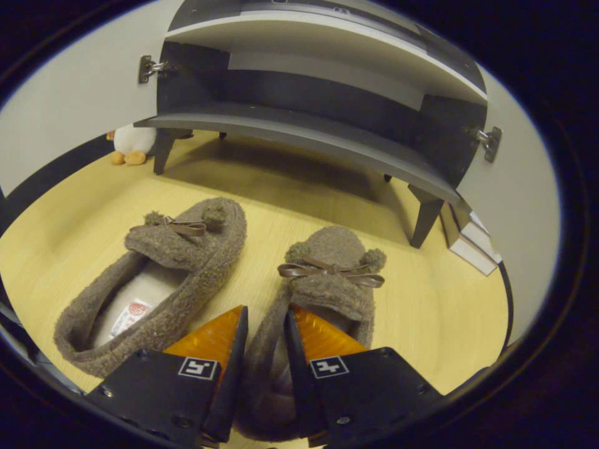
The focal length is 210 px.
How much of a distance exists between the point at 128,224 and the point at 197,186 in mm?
140

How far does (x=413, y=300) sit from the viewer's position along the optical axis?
229mm

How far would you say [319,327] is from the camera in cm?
10.9

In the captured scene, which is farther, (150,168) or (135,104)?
(150,168)

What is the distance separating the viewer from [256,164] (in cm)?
39.6

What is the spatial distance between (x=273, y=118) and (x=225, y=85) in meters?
0.28

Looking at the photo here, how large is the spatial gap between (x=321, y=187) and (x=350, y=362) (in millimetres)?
350

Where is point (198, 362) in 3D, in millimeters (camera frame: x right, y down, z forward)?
(-39, 66, 57)

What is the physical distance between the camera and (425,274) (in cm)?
27.3

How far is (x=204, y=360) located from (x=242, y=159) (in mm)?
423

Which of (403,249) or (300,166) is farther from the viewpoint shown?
(300,166)

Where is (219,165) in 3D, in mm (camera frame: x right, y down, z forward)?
(-156, -138, 367)

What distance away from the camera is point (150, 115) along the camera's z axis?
7.77 inches

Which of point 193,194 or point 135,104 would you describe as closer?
point 135,104

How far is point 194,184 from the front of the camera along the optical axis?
12.00 inches

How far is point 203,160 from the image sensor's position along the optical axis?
0.37m

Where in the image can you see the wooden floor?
(66,243)

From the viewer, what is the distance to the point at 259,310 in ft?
0.57
